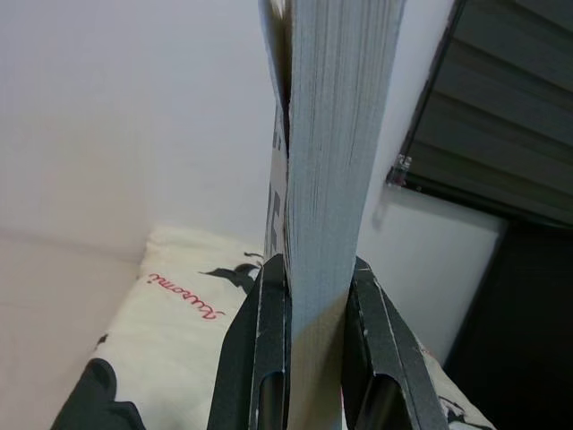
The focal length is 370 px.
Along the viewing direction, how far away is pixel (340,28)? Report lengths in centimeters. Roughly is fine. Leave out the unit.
7
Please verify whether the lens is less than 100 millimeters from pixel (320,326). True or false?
true
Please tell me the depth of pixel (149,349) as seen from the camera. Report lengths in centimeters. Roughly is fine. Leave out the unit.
45
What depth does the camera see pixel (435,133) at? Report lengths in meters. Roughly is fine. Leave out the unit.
0.90
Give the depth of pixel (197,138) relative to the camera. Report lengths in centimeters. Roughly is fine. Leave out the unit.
81
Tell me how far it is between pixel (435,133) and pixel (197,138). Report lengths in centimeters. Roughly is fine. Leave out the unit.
58
